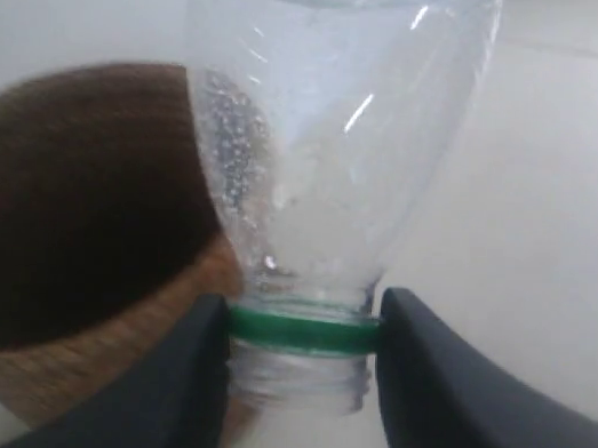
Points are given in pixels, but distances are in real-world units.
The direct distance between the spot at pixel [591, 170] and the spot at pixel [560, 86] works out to 12 centimetres.
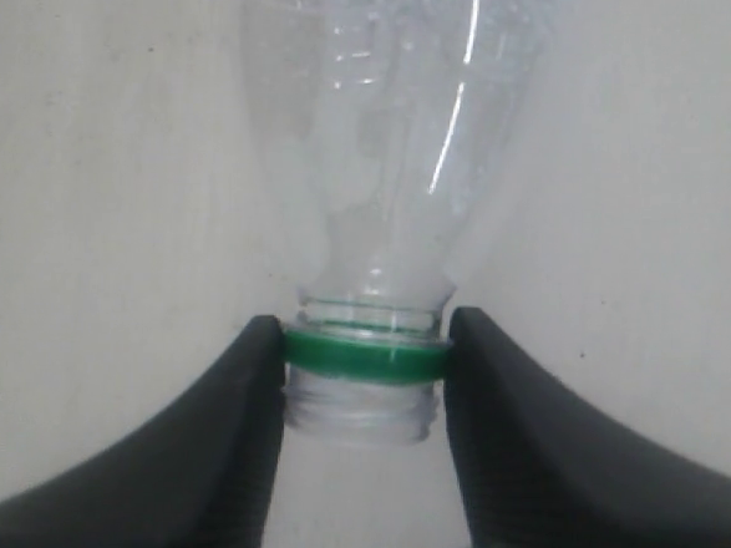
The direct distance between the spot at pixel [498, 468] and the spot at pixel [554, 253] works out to 8 centimetres.
